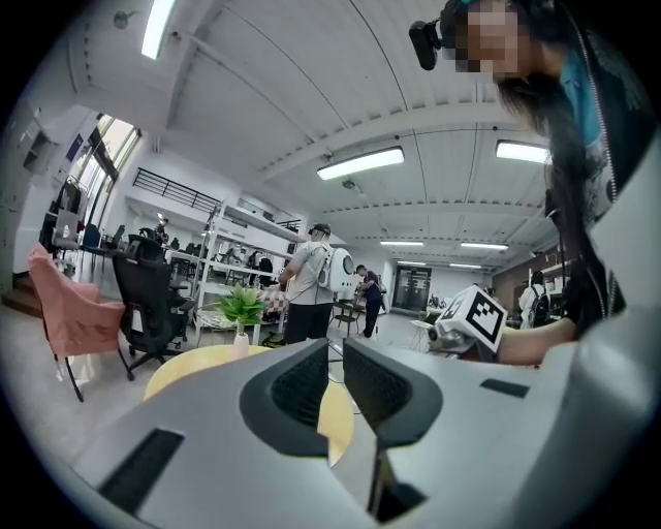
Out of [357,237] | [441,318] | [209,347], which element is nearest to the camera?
[441,318]

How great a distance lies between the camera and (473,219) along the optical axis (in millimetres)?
2713

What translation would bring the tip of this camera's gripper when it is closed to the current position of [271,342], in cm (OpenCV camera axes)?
(-86.6, 103.1, 182.6)

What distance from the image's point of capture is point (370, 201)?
3.25 m

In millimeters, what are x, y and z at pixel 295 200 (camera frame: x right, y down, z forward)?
(-890, -1502, 3502)

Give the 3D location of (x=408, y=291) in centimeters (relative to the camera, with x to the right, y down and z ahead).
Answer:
(262.9, 97.7, 511.2)

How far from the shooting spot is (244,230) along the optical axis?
666.5 cm

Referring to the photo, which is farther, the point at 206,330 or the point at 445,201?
the point at 445,201

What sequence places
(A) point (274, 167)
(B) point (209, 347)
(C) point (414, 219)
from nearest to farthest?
(B) point (209, 347) → (A) point (274, 167) → (C) point (414, 219)

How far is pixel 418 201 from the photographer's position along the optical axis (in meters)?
2.79

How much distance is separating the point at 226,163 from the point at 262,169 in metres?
0.77

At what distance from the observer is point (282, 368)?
0.231 ft

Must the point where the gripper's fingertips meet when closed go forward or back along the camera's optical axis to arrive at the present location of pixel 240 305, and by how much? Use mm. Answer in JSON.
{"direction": "forward", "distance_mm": 301}

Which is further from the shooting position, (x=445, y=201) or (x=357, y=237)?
(x=357, y=237)

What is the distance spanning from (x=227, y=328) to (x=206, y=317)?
28.6 cm

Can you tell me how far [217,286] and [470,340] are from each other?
2622 millimetres

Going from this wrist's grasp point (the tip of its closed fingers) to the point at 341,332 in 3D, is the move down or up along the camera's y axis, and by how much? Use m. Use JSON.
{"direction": "down", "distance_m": 1.454}

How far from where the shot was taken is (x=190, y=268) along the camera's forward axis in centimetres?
403.2

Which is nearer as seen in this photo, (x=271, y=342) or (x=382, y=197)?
(x=271, y=342)

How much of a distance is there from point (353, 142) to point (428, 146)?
958mm

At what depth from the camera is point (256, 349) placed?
609 mm

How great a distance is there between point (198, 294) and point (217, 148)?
2462 mm

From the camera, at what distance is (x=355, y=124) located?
1.48 m

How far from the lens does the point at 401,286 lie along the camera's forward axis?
5.22 meters

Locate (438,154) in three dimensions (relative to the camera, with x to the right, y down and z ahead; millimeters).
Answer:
(1382, -1446, 1571)

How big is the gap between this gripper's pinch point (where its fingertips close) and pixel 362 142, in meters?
2.34

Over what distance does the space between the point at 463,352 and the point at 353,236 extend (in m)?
5.35
